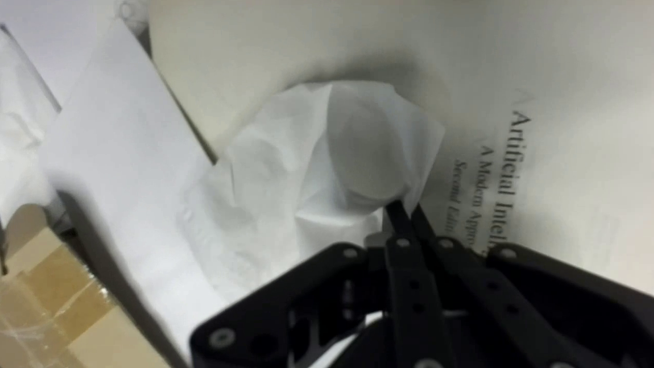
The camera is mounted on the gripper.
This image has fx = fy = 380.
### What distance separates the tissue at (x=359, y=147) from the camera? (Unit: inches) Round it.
7

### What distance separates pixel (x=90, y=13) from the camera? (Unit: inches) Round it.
9

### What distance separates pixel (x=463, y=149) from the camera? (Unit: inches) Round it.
7

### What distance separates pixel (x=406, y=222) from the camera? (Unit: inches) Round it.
6

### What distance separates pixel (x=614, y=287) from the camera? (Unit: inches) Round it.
4

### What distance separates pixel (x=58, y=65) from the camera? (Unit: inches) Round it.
10

